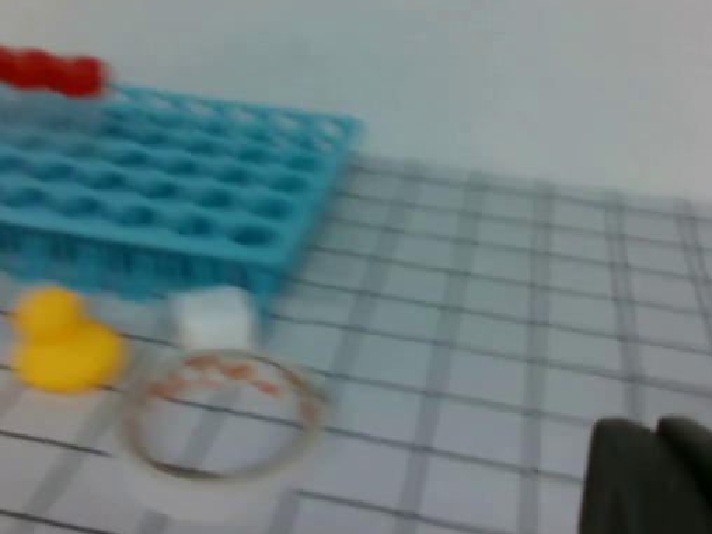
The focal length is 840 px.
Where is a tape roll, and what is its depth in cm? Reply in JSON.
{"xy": [191, 494], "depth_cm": 32.1}
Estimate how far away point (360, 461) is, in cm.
36.1
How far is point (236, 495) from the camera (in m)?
0.324
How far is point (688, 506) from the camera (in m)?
0.088
